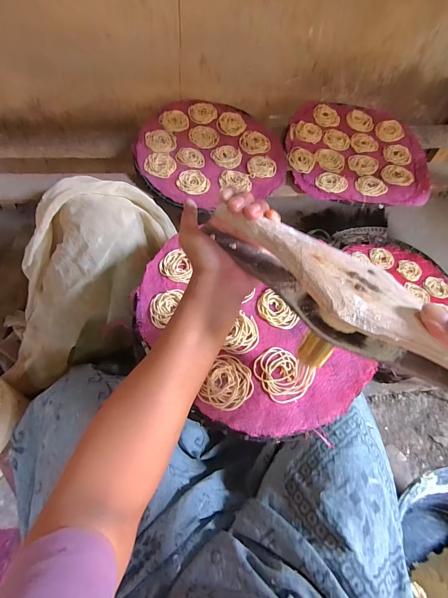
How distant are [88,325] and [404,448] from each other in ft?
2.632

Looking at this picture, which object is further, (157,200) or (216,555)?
(157,200)

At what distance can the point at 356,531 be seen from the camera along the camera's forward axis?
0.384 metres

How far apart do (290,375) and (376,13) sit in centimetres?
102.0

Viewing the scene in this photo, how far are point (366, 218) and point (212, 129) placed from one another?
74.2 cm

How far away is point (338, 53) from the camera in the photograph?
875 millimetres

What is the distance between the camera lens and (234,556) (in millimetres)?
370

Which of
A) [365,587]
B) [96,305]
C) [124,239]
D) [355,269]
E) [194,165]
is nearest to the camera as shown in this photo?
[355,269]

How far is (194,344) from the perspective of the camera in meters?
0.283

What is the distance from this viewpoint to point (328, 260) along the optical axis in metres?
0.245

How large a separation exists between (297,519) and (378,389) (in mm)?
504

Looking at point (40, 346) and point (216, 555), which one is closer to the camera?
point (216, 555)

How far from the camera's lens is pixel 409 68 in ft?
3.018

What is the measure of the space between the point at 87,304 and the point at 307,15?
938 mm

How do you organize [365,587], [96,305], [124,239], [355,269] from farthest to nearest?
[96,305]
[124,239]
[365,587]
[355,269]

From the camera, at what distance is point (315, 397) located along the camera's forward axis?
1.234 ft

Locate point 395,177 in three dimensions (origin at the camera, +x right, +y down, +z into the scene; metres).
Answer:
(0.426, -0.301, 0.744)

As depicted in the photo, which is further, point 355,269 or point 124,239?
point 124,239

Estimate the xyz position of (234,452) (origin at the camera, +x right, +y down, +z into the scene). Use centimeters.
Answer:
(1.9, 29.0, 56.8)

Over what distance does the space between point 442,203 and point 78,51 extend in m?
1.433

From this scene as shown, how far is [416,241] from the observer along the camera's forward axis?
3.752ft

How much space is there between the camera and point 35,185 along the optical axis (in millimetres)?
663

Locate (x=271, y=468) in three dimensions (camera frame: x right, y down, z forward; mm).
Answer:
(76, 269, 476)
